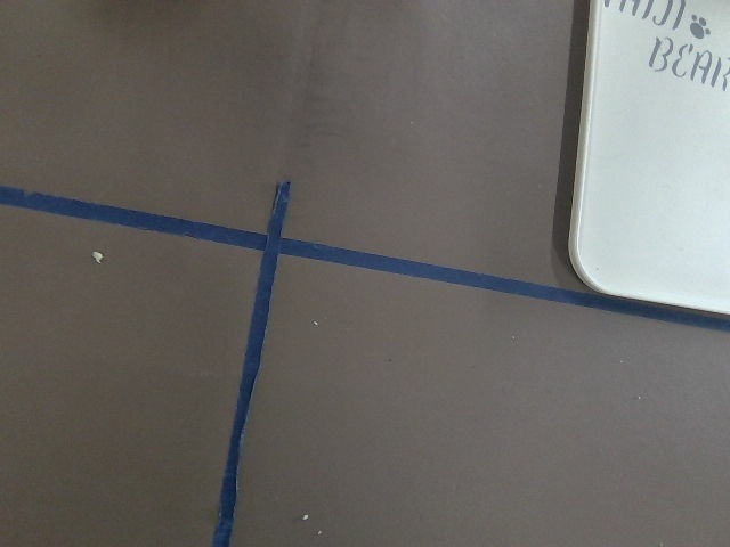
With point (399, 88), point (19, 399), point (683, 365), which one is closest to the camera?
point (19, 399)

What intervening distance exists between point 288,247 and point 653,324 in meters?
0.274

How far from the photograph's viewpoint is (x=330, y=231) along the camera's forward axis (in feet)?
1.080

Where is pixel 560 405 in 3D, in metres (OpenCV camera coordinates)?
(0.135, 0.089, 0.366)

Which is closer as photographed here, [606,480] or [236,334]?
[236,334]

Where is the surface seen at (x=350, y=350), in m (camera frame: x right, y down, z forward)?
(-0.009, 0.046, 0.328)

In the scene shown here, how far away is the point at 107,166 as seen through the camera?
296mm

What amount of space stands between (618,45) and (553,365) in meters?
0.244

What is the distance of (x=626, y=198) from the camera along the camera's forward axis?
38.9 centimetres

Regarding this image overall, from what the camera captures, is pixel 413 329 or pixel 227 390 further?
pixel 413 329

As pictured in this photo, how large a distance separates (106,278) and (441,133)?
0.225 metres

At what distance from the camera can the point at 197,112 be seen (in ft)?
1.022

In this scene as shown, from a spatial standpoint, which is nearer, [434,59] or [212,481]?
[212,481]

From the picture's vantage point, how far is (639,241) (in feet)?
1.277

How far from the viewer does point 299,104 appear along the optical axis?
0.329m

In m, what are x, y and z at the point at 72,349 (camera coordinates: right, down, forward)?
(-0.158, 0.039, 0.286)

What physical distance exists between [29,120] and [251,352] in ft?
0.577

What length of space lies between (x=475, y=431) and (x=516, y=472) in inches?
1.64

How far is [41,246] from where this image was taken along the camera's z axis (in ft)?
0.935

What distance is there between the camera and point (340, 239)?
331mm

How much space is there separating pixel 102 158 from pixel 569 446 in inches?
13.73

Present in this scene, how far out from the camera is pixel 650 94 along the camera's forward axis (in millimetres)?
401

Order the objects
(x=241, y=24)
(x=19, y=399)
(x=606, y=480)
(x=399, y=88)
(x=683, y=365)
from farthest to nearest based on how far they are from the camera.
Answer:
(x=683, y=365)
(x=606, y=480)
(x=399, y=88)
(x=241, y=24)
(x=19, y=399)
